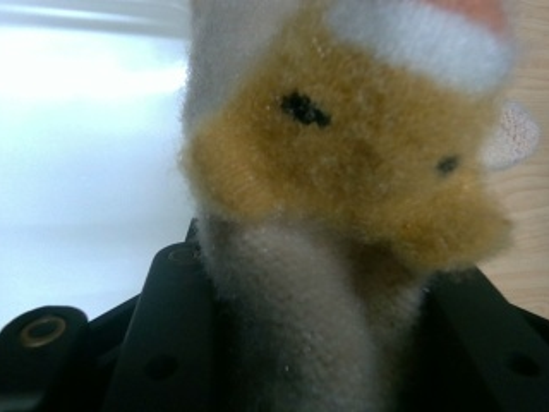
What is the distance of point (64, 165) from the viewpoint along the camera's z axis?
226 millimetres

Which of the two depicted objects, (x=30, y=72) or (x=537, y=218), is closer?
(x=30, y=72)

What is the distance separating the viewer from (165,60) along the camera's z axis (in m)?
0.250

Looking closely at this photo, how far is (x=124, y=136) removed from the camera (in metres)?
0.238

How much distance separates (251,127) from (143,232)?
19.6 centimetres

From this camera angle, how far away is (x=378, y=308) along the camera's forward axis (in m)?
0.069

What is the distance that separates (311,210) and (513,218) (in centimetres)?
37.8

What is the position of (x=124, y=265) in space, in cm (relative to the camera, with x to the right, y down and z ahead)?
(-9.7, 3.8, 23.6)

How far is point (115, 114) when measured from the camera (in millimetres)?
237

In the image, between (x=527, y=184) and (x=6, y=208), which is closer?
(x=6, y=208)

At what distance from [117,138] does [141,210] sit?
49 mm

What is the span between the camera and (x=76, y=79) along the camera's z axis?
230mm

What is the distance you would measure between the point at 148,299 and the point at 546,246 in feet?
1.429

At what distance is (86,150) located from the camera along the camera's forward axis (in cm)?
23.1

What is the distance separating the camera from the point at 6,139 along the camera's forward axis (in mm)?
217

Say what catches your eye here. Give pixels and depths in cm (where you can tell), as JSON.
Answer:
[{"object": "toy", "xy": [337, 181]}, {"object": "bin", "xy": [45, 172], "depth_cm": 22.3}]

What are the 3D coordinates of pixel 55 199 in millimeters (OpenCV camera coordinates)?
(-136, -4, 224)

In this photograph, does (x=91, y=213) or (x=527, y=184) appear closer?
(x=91, y=213)
